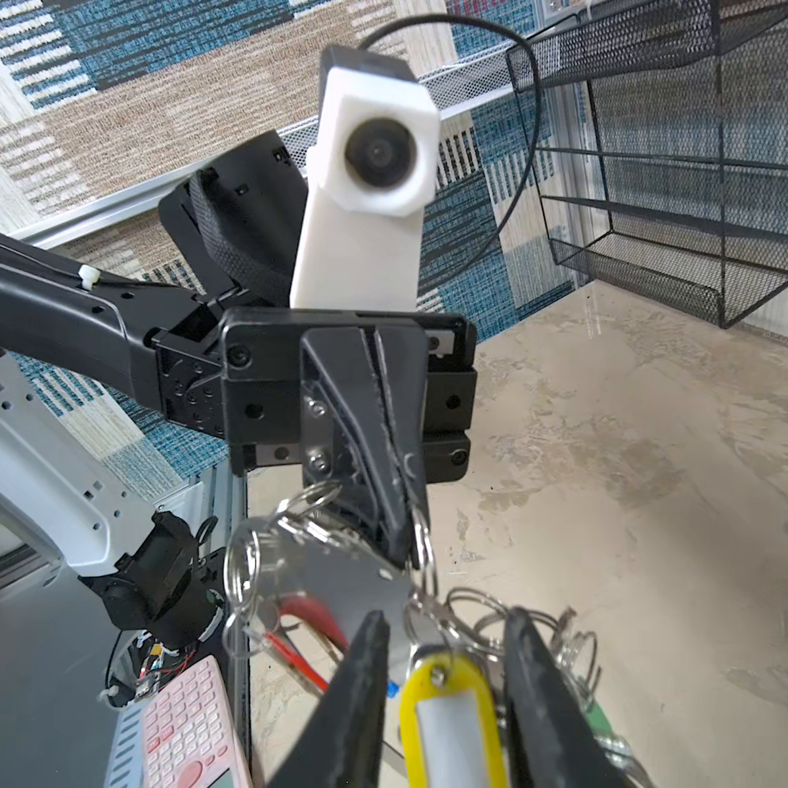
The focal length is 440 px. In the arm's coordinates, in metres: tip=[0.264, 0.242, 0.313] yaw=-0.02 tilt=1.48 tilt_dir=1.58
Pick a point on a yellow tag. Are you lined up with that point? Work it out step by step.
Yellow tag: pixel (452, 748)
Spot straight below the gripper: (447, 649)
Gap right in the image ≈ -0.002 m
Gap up in the image ≈ -0.015 m
Image right, in the arm's axes = (cos(yaw), sin(yaw)) = (cos(-0.02), sin(-0.02)) = (1.000, -0.020)
Image up, in the arm's axes = (-sin(yaw), cos(yaw)) = (0.020, 1.000)
Move = gap right × image right + gap up × image up = -0.002 × (1.000, -0.020) + (-0.015) × (0.020, 1.000) = (-0.002, -0.015) m
New position = tip + move = (0.264, 0.242) + (-0.002, -0.015) = (0.262, 0.227) m
Length of the move = √((-0.002)² + (-0.015)²) = 0.015 m
Lined up (within 0.02 m)? 0.015 < 0.02, so yes
